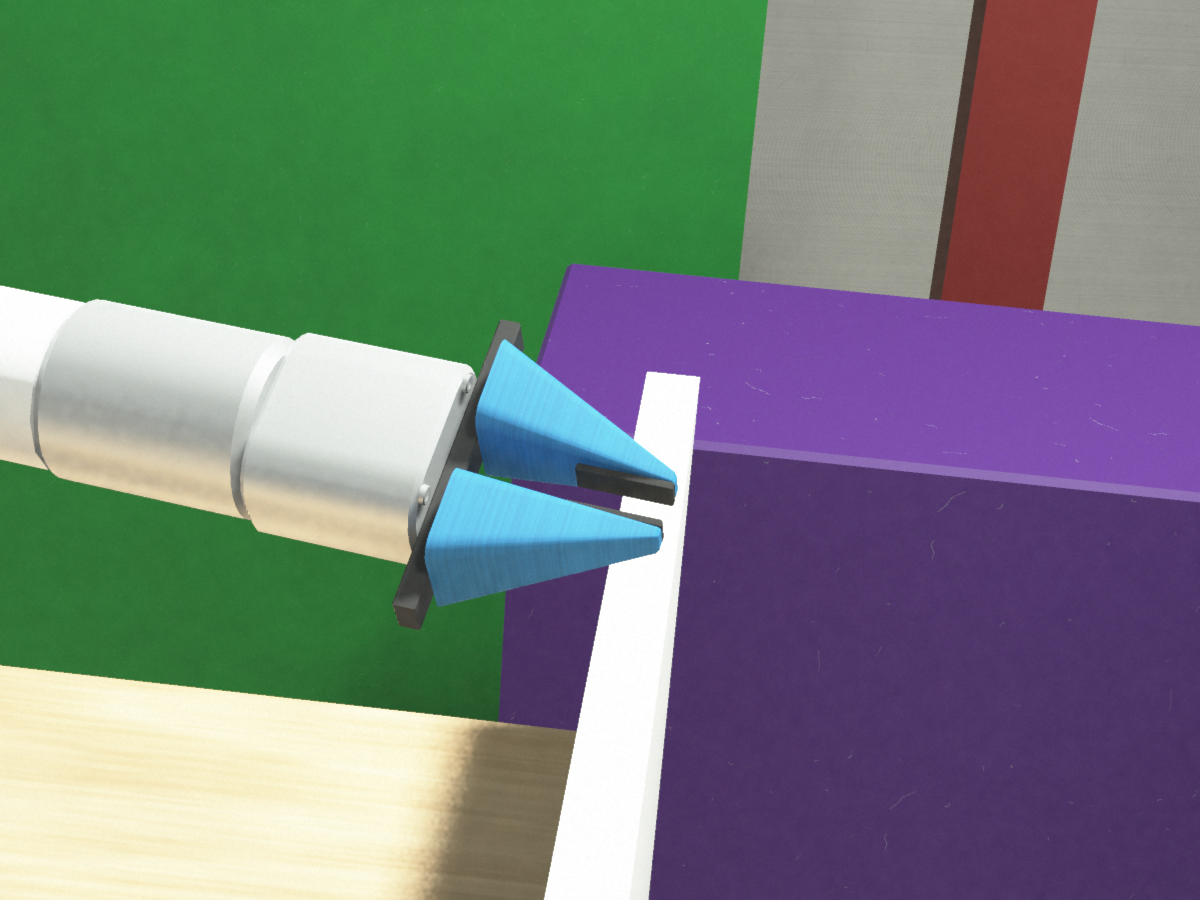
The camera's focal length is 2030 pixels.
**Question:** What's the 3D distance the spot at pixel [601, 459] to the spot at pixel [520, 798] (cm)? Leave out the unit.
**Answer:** 30.8

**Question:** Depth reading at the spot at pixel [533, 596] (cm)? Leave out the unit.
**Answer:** 118.2

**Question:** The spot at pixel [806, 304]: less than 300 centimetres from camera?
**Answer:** Yes.

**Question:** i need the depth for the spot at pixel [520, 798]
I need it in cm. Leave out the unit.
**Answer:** 78.2

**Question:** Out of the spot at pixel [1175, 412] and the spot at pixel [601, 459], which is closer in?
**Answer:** spot at pixel [601, 459]

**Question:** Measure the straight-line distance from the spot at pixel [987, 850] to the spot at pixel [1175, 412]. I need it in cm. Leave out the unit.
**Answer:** 28.7

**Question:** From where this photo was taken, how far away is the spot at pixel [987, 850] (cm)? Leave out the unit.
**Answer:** 122.8

